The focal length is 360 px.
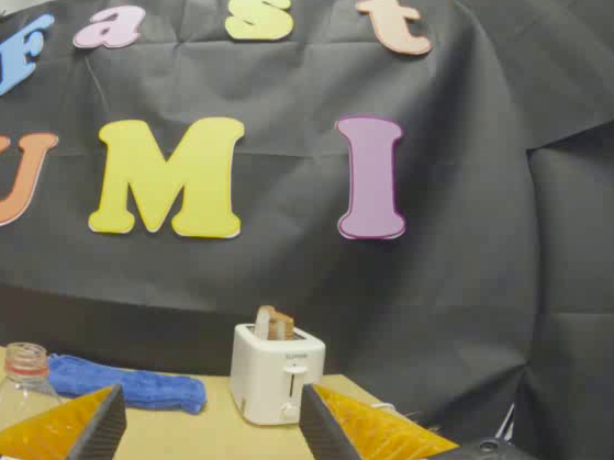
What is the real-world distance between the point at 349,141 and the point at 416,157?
0.166 meters

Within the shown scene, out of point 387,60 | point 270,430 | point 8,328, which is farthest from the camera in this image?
point 387,60

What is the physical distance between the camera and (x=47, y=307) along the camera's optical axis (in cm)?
62.3

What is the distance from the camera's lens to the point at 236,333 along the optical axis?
62.1 cm

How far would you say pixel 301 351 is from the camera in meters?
0.492

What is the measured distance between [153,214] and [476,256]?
0.728m

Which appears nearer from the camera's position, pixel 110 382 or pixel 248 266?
pixel 110 382

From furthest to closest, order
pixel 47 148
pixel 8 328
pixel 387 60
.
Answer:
pixel 387 60
pixel 47 148
pixel 8 328

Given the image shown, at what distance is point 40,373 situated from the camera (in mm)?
159

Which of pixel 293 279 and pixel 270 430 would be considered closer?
pixel 270 430

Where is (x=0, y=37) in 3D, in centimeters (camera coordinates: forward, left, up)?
(80.5, 115.5, 93.0)

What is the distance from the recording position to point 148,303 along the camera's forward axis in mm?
662

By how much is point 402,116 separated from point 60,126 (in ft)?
2.918

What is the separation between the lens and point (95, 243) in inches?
26.46

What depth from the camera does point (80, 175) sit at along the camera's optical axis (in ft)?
2.327

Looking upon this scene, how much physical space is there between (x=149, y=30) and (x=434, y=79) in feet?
2.786

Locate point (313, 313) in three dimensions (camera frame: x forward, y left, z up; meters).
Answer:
(0.729, -0.019, -0.198)

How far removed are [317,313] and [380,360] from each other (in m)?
0.195

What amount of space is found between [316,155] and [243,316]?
425 millimetres

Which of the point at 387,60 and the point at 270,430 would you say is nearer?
the point at 270,430

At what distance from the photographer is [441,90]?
33.17 inches

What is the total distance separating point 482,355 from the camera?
2.324ft

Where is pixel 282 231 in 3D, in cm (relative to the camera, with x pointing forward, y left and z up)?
(72.6, 4.9, -0.3)
